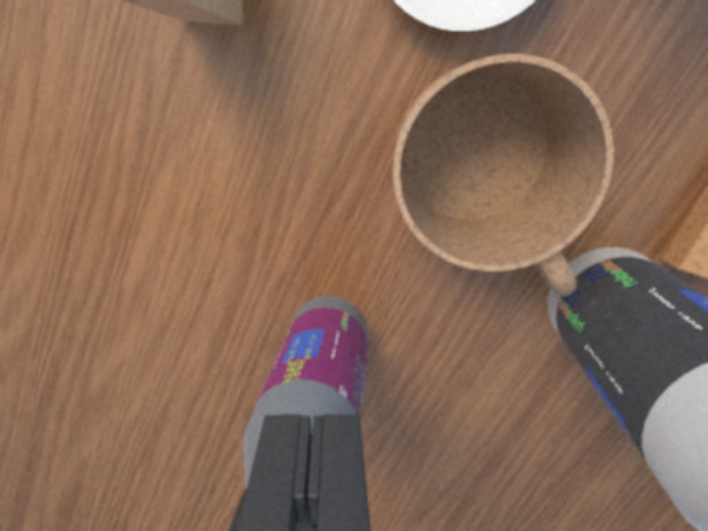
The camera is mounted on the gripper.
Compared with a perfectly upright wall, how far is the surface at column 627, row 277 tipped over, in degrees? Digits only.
0
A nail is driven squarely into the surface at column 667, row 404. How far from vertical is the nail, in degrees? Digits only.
90
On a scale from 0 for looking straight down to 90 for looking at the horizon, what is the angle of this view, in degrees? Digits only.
21
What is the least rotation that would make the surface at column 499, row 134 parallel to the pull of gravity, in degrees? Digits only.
90
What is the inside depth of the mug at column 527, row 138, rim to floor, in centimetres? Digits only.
6.3
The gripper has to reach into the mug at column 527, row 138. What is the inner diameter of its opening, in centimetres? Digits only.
7.3
